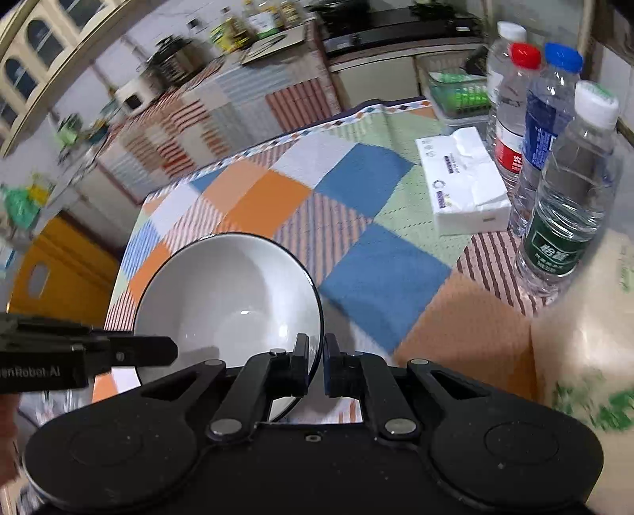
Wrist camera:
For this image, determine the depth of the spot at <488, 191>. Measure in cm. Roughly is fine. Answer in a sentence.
Judging by eye, the spot at <488, 191> is 27 cm from the camera.

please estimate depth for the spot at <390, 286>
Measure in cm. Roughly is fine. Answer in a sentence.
The z-distance from the camera to the spot at <390, 286> is 32 cm.

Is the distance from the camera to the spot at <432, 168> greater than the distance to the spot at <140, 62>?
no

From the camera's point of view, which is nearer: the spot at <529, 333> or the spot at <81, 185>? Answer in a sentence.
Of the spot at <529, 333> and the spot at <81, 185>, the one in front from the camera's view is the spot at <529, 333>.

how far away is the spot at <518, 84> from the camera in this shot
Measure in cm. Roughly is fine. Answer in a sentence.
In camera coordinates, the spot at <518, 84> has a depth of 18 cm.

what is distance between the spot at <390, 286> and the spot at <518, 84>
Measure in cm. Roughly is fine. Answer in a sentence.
Going straight from the spot at <390, 286> to the spot at <518, 84> covers 26 cm.

